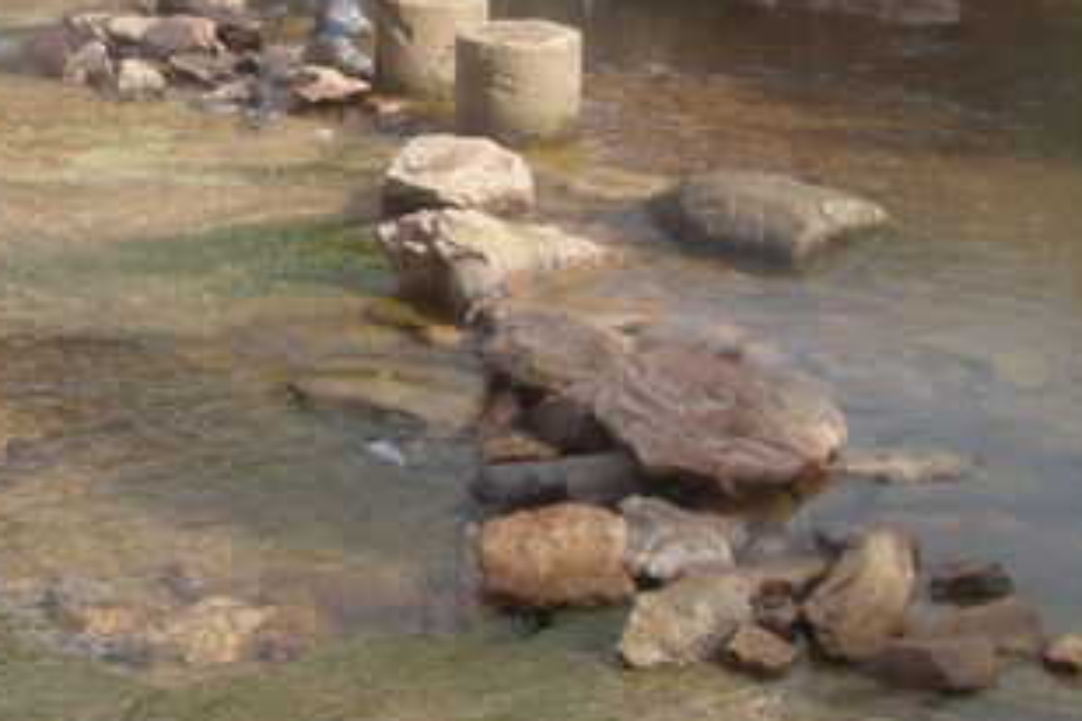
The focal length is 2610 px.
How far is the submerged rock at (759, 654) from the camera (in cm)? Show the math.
Edges: (726, 637), (793, 672)
Real size ≈ 15.4 cm
Size in pixels = sqrt((793 - 726)^2 + (672 - 637)^2) = 76 px
Depth = focal length * real size / size in pixels = 2610 * 15.4 / 76 = 528.9 cm
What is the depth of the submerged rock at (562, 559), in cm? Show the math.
Edges: (472, 557), (627, 557)
Real size ≈ 33.9 cm
Size in pixels = 627 - 472 = 155 px
Depth = focal length * real size / size in pixels = 2610 * 33.9 / 155 = 570.8 cm
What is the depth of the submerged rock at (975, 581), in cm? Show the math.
Edges: (926, 588), (1012, 580)
Real size ≈ 19.1 cm
Size in pixels = sqrt((1012 - 926)^2 + (588 - 580)^2) = 86 px
Depth = focal length * real size / size in pixels = 2610 * 19.1 / 86 = 579.7 cm
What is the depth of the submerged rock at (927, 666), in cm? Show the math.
Edges: (869, 666), (1002, 666)
Real size ≈ 26.8 cm
Size in pixels = 1002 - 869 = 133 px
Depth = focal length * real size / size in pixels = 2610 * 26.8 / 133 = 525.9 cm
